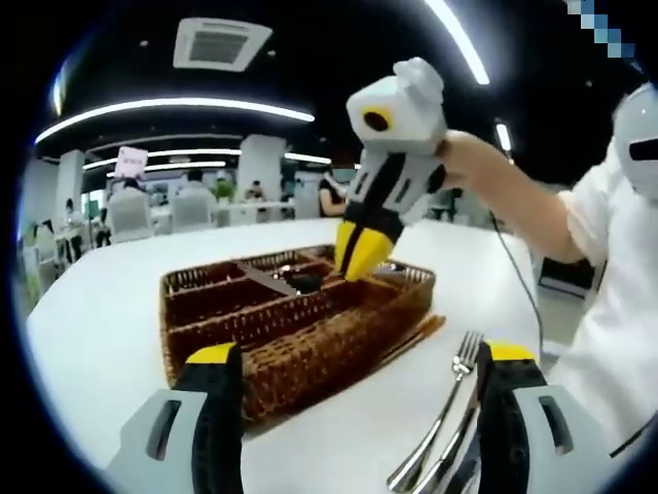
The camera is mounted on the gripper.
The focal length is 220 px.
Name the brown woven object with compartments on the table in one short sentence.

It is a wicker basket.

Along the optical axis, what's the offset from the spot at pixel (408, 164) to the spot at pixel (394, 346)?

40 mm

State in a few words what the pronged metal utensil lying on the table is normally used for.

Picking up and eating food

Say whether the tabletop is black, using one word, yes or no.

No

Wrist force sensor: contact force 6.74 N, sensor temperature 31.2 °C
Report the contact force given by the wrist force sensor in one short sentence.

The contact force is 6.74 N.

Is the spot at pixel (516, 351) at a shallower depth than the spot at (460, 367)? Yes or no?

Yes

